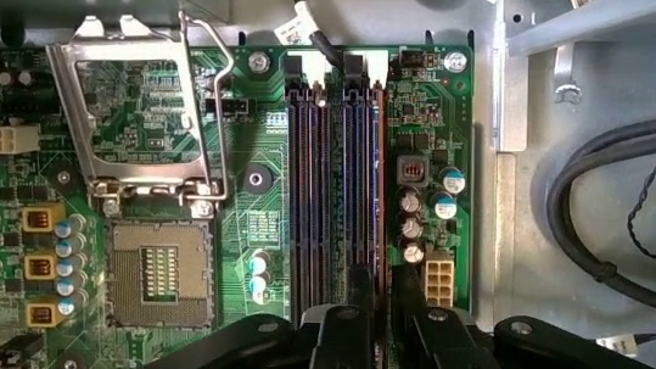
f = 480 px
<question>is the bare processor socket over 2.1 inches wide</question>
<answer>No</answer>
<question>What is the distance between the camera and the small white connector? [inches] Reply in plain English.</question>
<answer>Relative to the camera, the small white connector sits at a depth of 6.6 inches.</answer>
